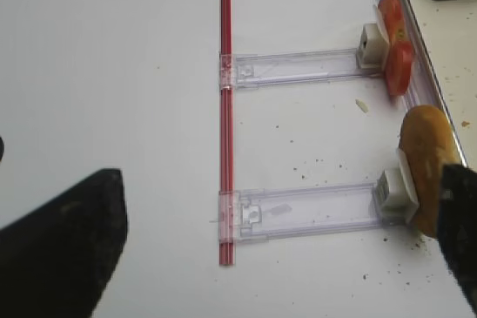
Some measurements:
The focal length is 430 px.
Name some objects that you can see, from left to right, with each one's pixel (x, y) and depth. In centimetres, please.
1. clear plastic strip: [238, 71], 40.9 cm
2. clear plastic strip: [253, 215], 33.3 cm
3. white plastic block: [373, 48], 37.7 cm
4. white plastic block: [395, 194], 29.3 cm
5. red tomato slice: [398, 67], 34.8 cm
6. brown bread bun: [427, 142], 27.4 cm

